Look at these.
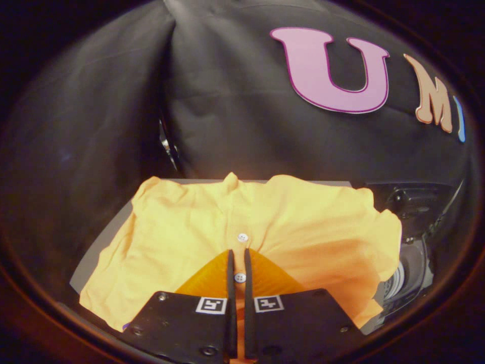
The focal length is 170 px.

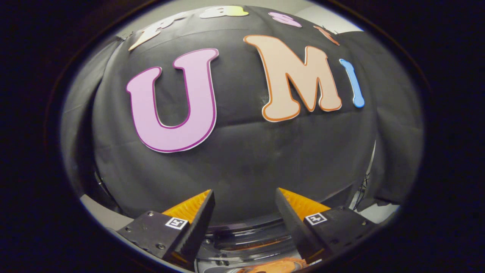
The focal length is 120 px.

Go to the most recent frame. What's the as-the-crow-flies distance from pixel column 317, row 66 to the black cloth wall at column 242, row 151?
Around 41.7 cm.

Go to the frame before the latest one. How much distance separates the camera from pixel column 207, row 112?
Around 48.3 cm.

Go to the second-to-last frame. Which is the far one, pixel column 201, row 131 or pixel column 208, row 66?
Pixel column 201, row 131.

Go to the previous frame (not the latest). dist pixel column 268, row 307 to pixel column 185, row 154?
Around 63.2 cm.

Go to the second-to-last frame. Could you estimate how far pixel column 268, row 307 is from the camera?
Around 5.6 cm.

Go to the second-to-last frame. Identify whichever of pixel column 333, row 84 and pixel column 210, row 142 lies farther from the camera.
Pixel column 210, row 142.

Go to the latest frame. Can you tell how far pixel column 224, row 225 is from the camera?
Around 35.3 cm.

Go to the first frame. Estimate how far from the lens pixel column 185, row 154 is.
Around 61.2 cm.

